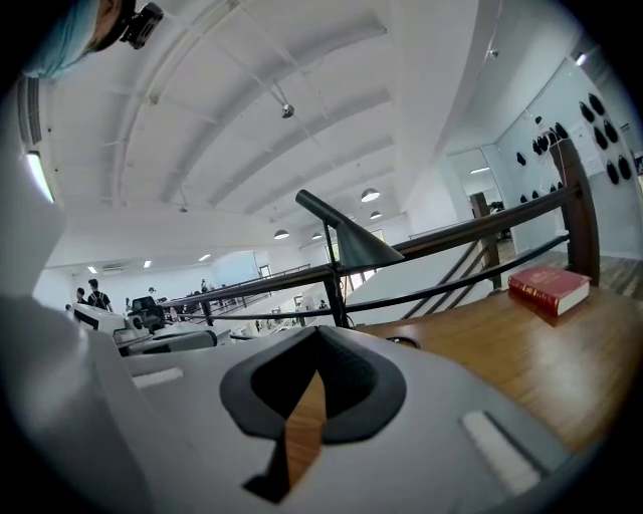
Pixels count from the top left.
need distance the surface at 382,199 to the surface at 404,287
I need it in feet.
approx 19.7 feet
In terms of distance from the camera, does the surface at 382,199 exceed the surface at 372,154? Reply YES or NO.
YES.
At what distance from the camera does the surface at 404,287 appear (feet)?
Around 6.3 feet.
Any idea how far the surface at 323,124 is from the surface at 418,273 (feet)?
About 11.2 feet apart.
Depth of the surface at 395,168 from the viewer (feet)?
Roughly 15.6 feet.
What's the depth of the surface at 418,273 in this frame (feet)?
That's 6.3 feet.
Now find how far the surface at 279,188 is from the surface at 372,154. I need it in feet.
Straight line: 10.2 feet.
How far back from the lens is the surface at 323,124 (feet)?
8.8 feet from the camera.
